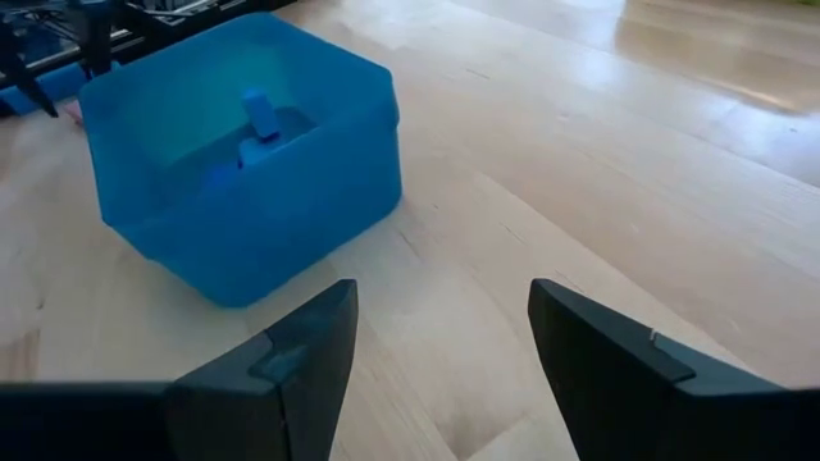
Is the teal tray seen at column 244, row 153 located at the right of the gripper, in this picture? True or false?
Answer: False
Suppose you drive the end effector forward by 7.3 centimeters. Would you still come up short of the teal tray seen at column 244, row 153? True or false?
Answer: True
